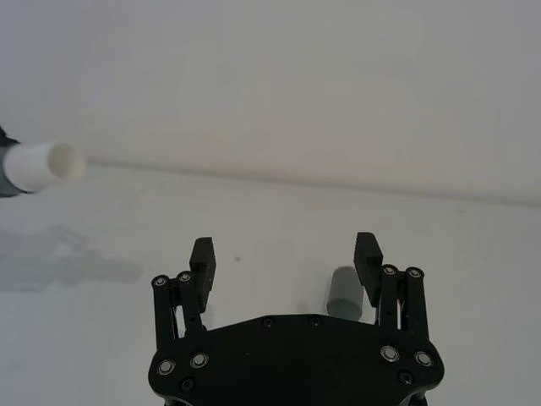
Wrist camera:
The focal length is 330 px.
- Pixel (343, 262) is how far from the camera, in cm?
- 33.4 cm
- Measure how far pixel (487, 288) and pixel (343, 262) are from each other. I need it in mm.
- 131 mm
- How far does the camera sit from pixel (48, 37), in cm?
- 41.6 cm
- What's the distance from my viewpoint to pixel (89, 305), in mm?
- 292 mm
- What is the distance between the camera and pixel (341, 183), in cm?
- 43.8 cm
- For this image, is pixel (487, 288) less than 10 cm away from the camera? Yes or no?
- no
